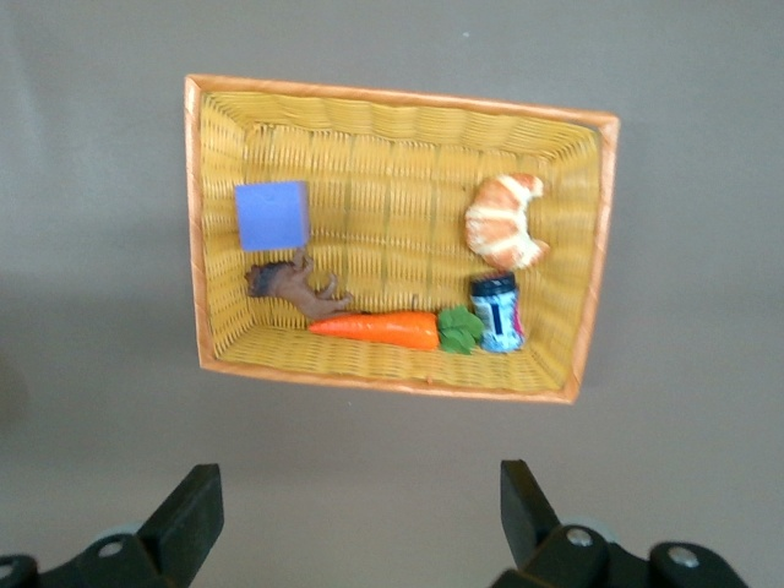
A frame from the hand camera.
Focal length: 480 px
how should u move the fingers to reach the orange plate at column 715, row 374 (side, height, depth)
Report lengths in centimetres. The camera can't see the orange plate from here.
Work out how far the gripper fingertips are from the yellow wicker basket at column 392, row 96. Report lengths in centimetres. Approx. 34.7 centimetres.
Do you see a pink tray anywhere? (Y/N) N.
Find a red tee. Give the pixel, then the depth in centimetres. I can't tell, because I don't see any red tee.
